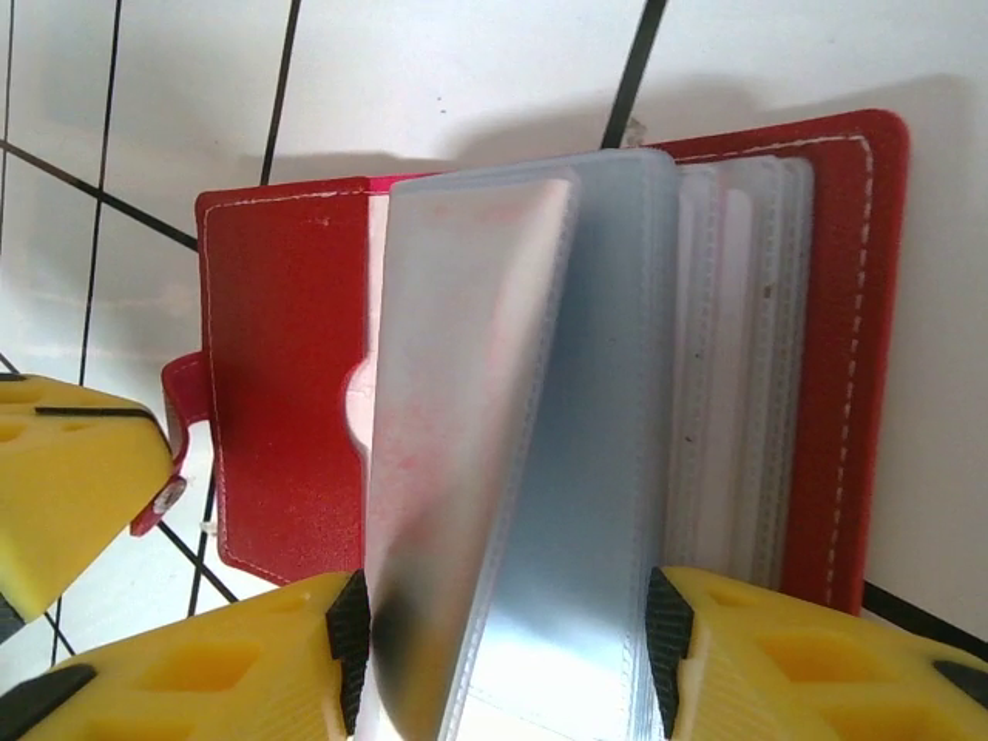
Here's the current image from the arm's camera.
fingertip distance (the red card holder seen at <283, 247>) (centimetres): 10
